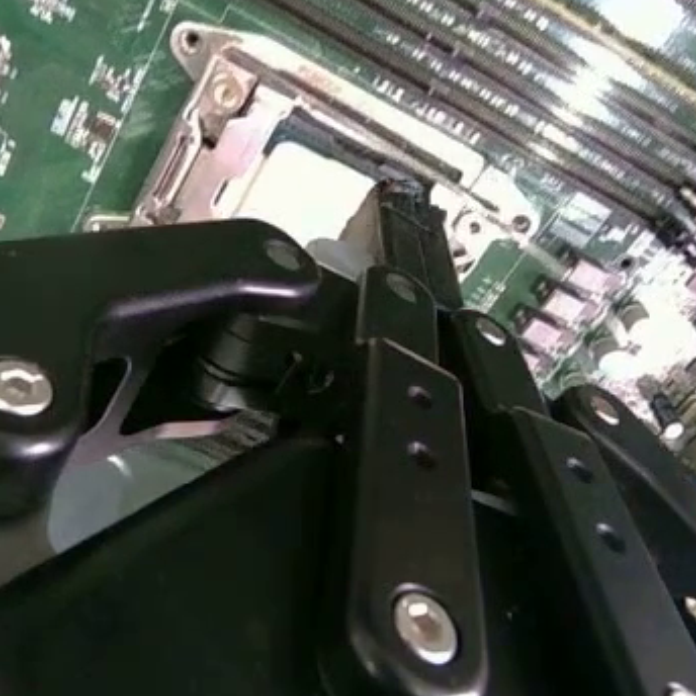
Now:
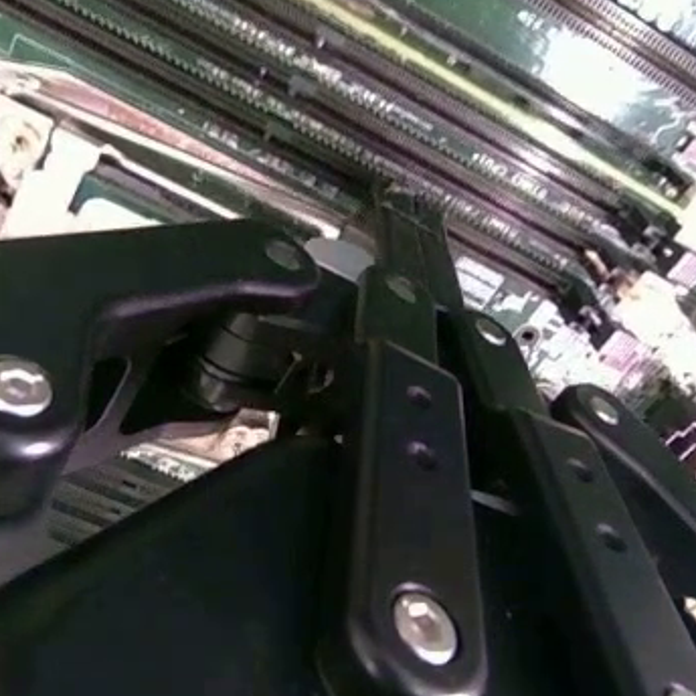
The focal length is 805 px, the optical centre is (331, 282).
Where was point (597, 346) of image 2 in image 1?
[693, 266]
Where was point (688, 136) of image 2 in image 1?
out of view
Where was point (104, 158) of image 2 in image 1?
[295, 109]
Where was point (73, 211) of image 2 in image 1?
[265, 153]
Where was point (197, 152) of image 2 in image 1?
[367, 104]
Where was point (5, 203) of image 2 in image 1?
[207, 146]
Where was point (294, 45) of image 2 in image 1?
[455, 16]
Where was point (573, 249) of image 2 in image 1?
[671, 187]
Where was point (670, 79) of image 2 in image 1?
out of view
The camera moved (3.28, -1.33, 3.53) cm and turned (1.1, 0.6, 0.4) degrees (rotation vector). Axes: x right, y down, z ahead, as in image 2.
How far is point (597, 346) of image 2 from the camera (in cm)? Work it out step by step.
Match in image 1: (693, 266)
Lens distortion: small
Corrected for the turn = (693, 266) rotated by (-1.1, -0.6, -0.4) degrees = (683, 279)
Parallax in x = 683 - 597 = 86 px
Pixels from centre = 683 - 331 = 352 px
Depth = (focal length * move right - pixels from centre * move ahead) / parallax = (805 * 3.28 - 352 * 3.53) / 86 = (2640.4 - 1242.56) / 86 = 1397.84 / 86 = 16.3 cm
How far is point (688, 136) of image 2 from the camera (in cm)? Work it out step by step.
Match in image 1: out of view, so can't triangulate
Depth ~ 15.7 cm
